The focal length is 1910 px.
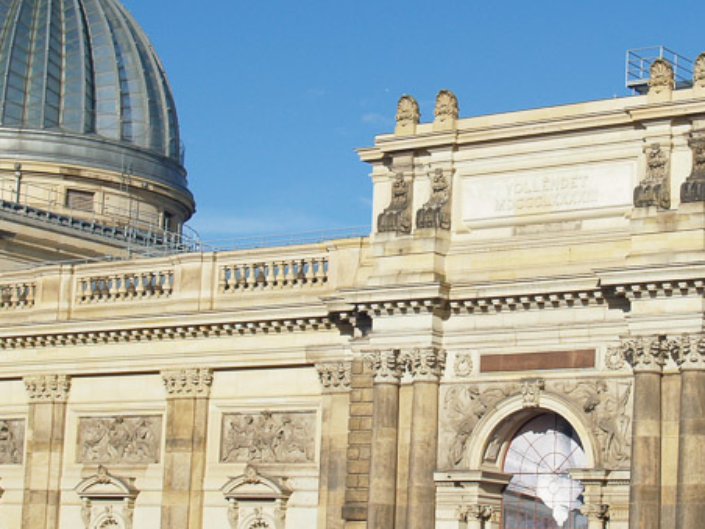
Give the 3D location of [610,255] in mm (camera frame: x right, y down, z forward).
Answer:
(5812, -212, 42874)

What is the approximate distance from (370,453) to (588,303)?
271 inches

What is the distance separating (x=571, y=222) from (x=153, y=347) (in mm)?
14041

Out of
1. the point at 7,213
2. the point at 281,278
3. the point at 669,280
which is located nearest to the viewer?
the point at 669,280

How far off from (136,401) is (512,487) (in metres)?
12.7

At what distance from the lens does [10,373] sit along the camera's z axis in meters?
55.7

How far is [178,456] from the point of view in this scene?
169 feet

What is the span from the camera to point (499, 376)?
44.2 m

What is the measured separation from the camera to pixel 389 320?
4560 cm

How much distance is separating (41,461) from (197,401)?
19.2ft

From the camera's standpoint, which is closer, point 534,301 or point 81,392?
point 534,301

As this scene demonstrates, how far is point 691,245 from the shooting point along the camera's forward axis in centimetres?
4088

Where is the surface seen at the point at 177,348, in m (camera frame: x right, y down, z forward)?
(-4.74, 2.28, 52.10)

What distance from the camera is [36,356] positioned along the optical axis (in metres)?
55.2

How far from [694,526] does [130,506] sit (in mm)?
18312

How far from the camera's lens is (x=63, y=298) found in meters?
54.8

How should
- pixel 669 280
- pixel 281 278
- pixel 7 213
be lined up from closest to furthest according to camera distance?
pixel 669 280, pixel 281 278, pixel 7 213

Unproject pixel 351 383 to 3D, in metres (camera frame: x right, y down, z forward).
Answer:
(-0.02, 2.93, 47.36)

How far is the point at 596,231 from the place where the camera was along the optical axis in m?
43.3

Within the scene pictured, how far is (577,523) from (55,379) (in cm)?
1729

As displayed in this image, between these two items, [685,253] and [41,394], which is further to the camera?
[41,394]

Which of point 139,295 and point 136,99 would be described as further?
point 136,99

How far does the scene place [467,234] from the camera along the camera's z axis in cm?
4534
